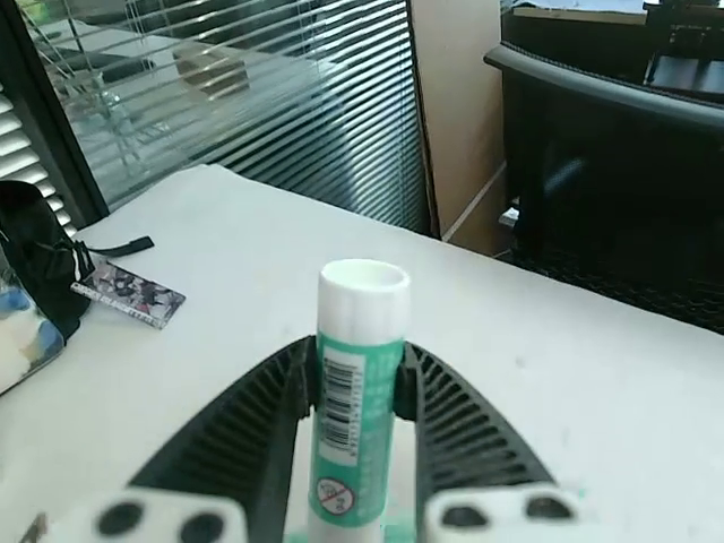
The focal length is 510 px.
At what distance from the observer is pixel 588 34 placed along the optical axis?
1.396m

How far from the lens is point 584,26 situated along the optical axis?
139.0 centimetres

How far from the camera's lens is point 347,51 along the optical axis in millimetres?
1106

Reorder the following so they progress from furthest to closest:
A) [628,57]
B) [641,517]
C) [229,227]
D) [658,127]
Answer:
[628,57], [229,227], [658,127], [641,517]

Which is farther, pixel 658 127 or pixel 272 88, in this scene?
pixel 272 88

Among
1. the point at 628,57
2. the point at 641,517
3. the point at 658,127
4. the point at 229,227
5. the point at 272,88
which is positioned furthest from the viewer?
the point at 628,57

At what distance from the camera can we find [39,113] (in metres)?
0.635

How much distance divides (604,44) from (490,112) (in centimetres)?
34.7

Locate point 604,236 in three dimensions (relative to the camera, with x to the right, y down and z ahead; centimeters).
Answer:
(30.9, -4.6, 68.0)

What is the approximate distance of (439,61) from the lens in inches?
48.38

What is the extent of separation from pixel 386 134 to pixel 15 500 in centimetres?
110.9

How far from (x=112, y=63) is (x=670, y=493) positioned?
0.817m

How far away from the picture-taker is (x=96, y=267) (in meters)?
0.574

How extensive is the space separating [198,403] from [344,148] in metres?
0.843

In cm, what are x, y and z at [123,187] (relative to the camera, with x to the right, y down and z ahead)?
(-38.0, -13.0, 78.5)

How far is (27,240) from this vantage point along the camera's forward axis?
1.600ft

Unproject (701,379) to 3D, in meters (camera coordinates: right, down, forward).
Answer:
(0.286, 0.093, 0.444)

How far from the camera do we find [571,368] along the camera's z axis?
0.466 metres

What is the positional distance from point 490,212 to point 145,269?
1.312 m

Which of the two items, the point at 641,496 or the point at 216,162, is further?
the point at 216,162

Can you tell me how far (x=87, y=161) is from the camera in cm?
72.8

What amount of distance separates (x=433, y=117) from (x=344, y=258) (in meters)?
0.778

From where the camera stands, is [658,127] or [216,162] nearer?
[658,127]
